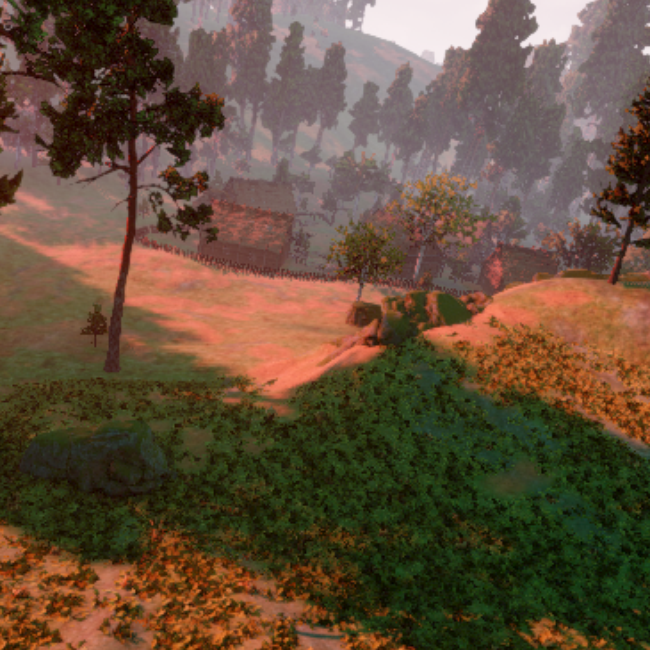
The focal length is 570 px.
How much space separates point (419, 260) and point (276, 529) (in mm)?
62618

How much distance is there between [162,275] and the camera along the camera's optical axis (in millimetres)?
64954

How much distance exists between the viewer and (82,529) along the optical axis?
67.7 feet

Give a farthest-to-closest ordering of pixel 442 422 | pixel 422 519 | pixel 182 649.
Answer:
pixel 442 422, pixel 422 519, pixel 182 649

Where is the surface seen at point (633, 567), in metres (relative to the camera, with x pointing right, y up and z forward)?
(9.72, -7.69, 20.05)

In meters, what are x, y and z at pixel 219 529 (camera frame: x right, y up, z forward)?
(-4.11, -7.77, 21.97)

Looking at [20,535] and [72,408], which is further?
[72,408]

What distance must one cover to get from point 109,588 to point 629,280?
4301cm

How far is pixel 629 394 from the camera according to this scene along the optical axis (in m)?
33.1

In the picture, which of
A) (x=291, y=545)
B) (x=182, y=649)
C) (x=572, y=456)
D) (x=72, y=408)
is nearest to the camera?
(x=182, y=649)

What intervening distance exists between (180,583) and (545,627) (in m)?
10.8

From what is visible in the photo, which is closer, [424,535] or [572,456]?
[424,535]

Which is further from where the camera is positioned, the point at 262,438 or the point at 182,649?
the point at 262,438

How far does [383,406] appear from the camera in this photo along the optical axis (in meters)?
29.6

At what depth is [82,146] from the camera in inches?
1192

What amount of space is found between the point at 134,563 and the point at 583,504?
16.6 meters

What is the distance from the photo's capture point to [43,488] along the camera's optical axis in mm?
22739

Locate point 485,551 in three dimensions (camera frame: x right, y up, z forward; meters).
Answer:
(5.48, -7.89, 21.37)

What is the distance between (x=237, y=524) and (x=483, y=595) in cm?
896

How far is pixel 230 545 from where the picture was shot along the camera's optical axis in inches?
821

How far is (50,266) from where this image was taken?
62.4 m

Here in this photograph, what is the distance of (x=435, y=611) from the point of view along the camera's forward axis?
60.6 ft

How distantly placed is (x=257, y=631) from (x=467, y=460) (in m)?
13.3
